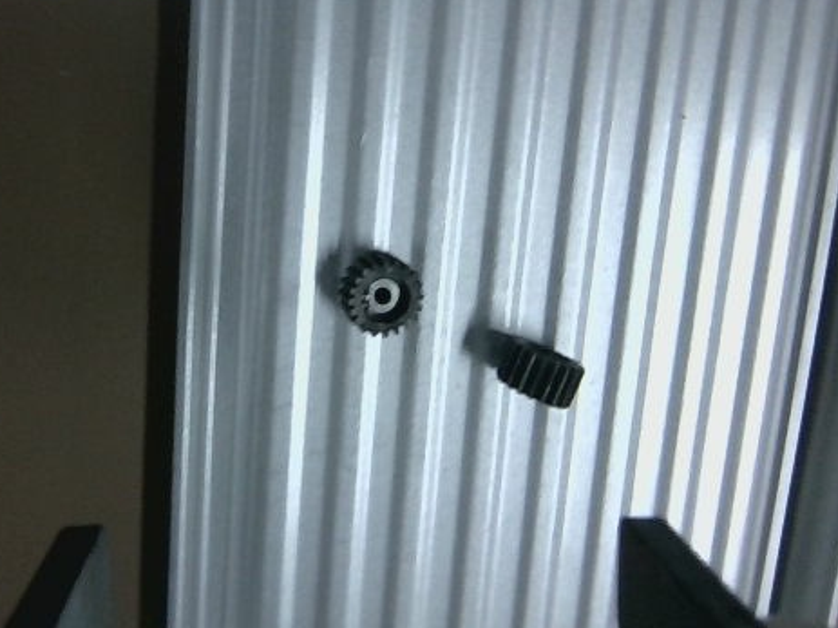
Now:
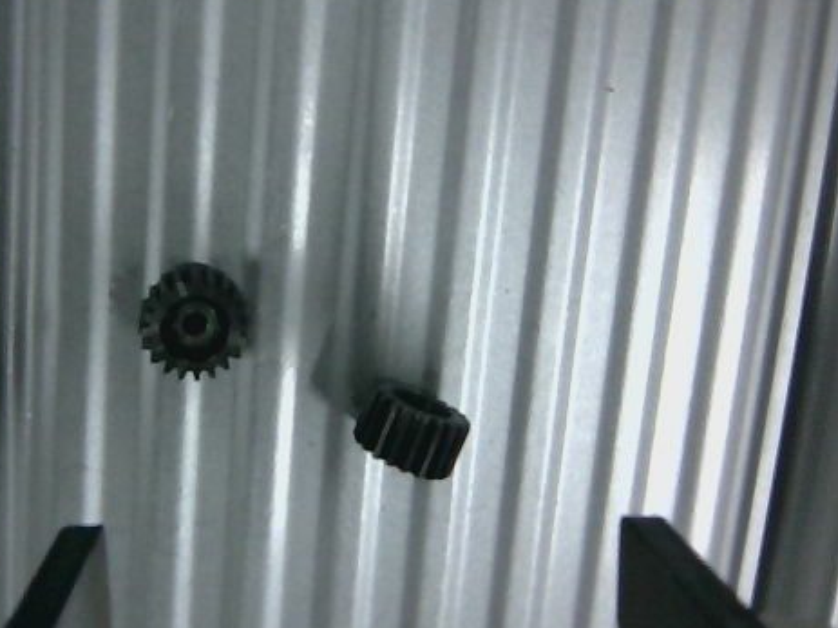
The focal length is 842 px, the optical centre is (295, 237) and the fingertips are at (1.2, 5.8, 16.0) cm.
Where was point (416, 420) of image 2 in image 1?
[551, 362]
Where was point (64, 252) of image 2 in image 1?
[283, 243]
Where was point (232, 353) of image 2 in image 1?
[411, 317]
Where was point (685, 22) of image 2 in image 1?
[738, 66]
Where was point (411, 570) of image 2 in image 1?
[531, 482]
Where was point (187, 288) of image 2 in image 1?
[377, 269]
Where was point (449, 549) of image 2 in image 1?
[560, 465]
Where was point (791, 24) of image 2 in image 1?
[817, 66]
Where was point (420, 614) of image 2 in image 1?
[538, 515]
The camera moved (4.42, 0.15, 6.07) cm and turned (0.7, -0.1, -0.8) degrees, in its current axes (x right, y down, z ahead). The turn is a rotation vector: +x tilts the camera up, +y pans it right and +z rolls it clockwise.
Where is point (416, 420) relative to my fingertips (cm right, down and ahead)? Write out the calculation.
Match in image 1: (551, 362)
Lens distortion: small
Corrected for the turn = (551, 362) rotated by (-0.7, 0.1, 0.8) degrees = (551, 376)
Disparity in x = 551 - 416 = 135 px
Pixels from centre = 551 - 295 = 256 px
Depth = (focal length * move right - pixels from centre * move ahead) / disparity = (842 * 4.42 - 256 * 6.07) / 135 = (3721.64 - 1553.92) / 135 = 2167.72 / 135 = 16.1 cm
Right of the camera = (x - centre x) * depth / focal length = (416 - 295) * 16.1 / 842 = 2.3 cm
Down from the camera = (y - centre y) * depth / focal length = (420 - 237) * 16.1 / 842 = 3.5 cm
Offset = (right, down, depth) - fingertips = (2.3, 3.5, 16.1) - (1.2, 5.8, 16.0) = (1.1, -2.3, 0.1) cm
Between the fingers? no
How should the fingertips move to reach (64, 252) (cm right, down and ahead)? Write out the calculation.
Match in image 1: (283, 243)
Lens distortion: small
Corrected for the turn = (283, 243) rotated by (-0.7, 0.1, 0.8) degrees = (284, 253)
Disparity in x = 284 - 64 = 220 px
Pixels from centre = 284 - 295 = -11 px
Depth = (focal length * move right - pixels from centre * move ahead) / disparity = (842 * 4.42 - (-11) * 6.07) / 220 = (3721.64 - (-66.77)) / 220 = 3788.41 / 220 = 17.2 cm
Right of the camera = (x - centre x) * depth / focal length = (64 - 295) * 17.2 / 842 = -4.7 cm
Down from the camera = (y - centre y) * depth / focal length = (252 - 237) * 17.2 / 842 = 0.3 cm
Offset = (right, down, depth) - fingertips = (-4.7, 0.3, 17.2) - (1.2, 5.8, 16.0) = (-5.9, -5.5, 1.2) cm
Between the fingers? no
